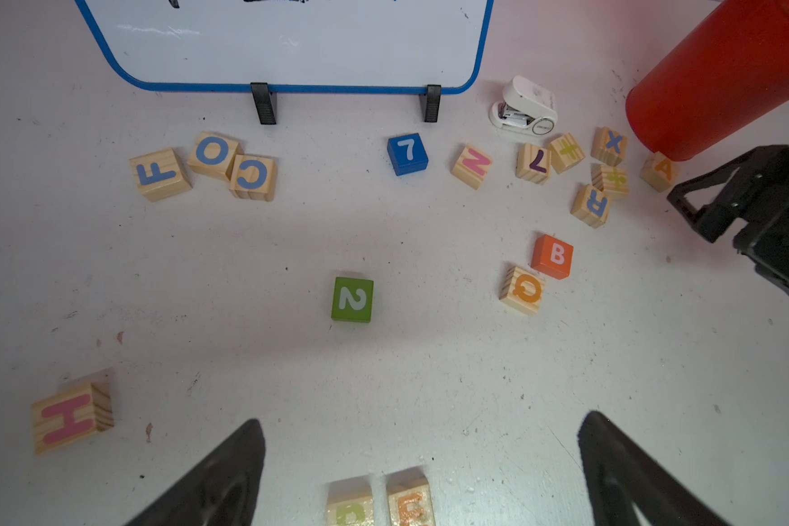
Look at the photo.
In the wrist cam, what up/down offset separates the end effector's pointing axis from the white stapler @ 526,113? I need it in inches. Number only. Use signs: + is up. +3
Are my finger tips less than 20 inches off from the block @ 70,415? Reply YES or NO. YES
Which is the shorter reach from the fingertips, the green painted cube @ 352,291 or the red cup @ 764,48? green painted cube
Side of the white stapler @ 526,113 with respect to the end effector: left or right? right
Along the approach direction, how far is the white stapler @ 526,113 past the fingertips? I need it in inches. Number only. 11
